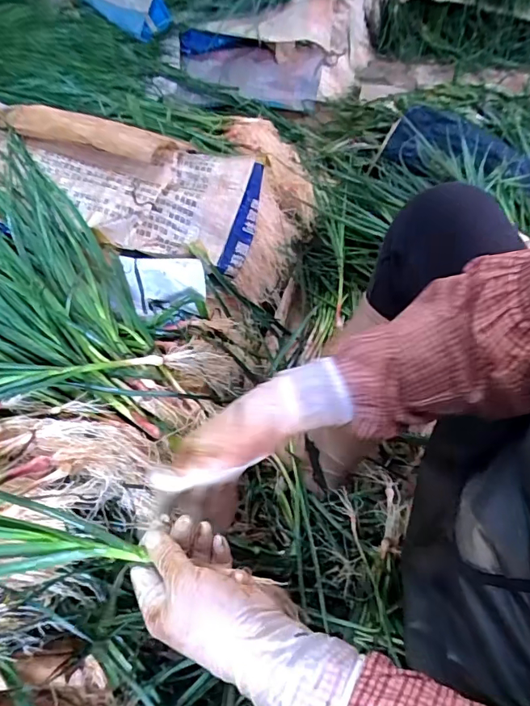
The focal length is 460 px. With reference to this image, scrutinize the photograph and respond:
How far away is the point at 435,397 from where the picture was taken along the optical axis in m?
0.403

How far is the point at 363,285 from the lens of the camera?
0.859 meters

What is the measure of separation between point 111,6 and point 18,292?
118.6 centimetres

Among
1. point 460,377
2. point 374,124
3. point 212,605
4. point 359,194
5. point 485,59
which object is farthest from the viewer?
point 485,59

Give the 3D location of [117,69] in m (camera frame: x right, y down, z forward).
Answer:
(-0.425, -0.817, 1.340)

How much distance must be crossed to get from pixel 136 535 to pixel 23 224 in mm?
452

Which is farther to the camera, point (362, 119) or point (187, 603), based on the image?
point (362, 119)

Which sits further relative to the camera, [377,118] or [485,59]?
[485,59]

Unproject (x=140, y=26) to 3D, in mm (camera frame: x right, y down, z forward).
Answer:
(-365, -961, 1365)

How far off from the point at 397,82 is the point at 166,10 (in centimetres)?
91.1

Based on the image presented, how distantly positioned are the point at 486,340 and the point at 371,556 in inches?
13.67

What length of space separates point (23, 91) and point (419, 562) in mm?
1446

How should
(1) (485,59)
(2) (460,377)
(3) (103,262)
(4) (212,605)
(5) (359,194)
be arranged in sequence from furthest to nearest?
(1) (485,59), (5) (359,194), (3) (103,262), (2) (460,377), (4) (212,605)

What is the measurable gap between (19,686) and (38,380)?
27.8 centimetres

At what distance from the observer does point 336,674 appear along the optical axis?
10.99 inches

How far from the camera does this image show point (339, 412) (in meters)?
0.406

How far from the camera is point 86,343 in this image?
1.881 feet

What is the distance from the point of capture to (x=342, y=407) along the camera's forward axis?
15.84 inches

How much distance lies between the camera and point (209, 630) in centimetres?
29.6

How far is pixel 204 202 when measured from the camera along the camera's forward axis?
0.741 meters

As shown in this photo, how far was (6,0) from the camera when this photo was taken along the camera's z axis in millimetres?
1316

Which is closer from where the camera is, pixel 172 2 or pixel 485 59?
pixel 172 2

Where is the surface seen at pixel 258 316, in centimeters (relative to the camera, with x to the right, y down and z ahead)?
(-1.1, -6.5, 82.5)
